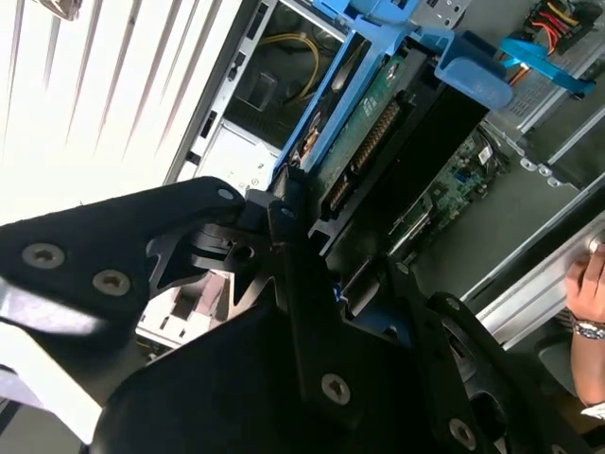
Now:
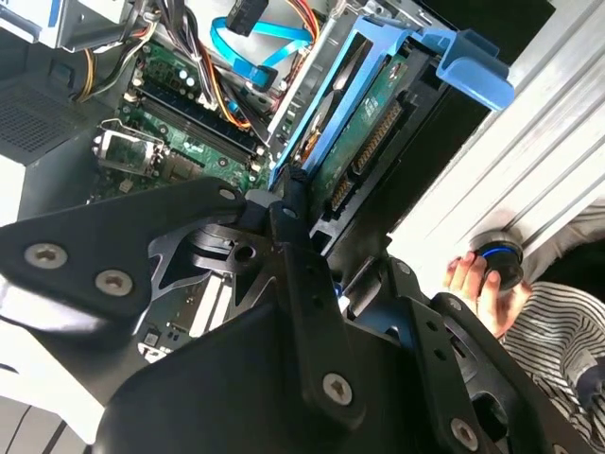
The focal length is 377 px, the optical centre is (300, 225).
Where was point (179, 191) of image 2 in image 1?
on the gripper
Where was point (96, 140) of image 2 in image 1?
hidden
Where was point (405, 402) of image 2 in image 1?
on the gripper
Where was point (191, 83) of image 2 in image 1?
hidden
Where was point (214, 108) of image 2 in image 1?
hidden
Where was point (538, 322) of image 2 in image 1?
out of view
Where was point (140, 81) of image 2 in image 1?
hidden
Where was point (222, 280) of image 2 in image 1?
hidden
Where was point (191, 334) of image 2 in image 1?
hidden
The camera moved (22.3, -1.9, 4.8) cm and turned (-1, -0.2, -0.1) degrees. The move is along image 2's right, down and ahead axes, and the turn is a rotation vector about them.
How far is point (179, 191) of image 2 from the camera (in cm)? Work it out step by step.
In image 1: it moves with the camera, so can't triangulate
Estimated depth ≈ 9.9 cm
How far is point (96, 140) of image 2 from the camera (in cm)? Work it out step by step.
In image 1: hidden, so can't triangulate
Estimated depth ≈ 40.6 cm
